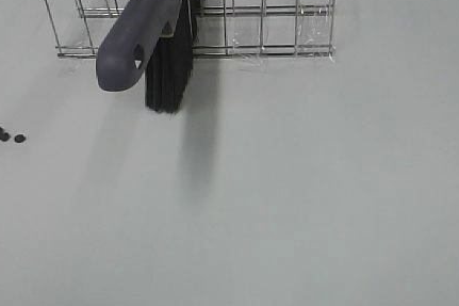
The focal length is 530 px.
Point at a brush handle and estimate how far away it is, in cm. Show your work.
Location: (148, 16)
Endpoints: (117, 19), (155, 44)
Size in the image = sqrt((155 - 117)^2 + (44 - 19)^2) = 45 px
Actual size: about 3.1 cm
Depth = focal length * actual size / size in the image = 530 * 3.1 / 45 = 36.5 cm
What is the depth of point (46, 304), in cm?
39.3
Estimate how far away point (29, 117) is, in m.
0.524
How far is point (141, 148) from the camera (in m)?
0.490
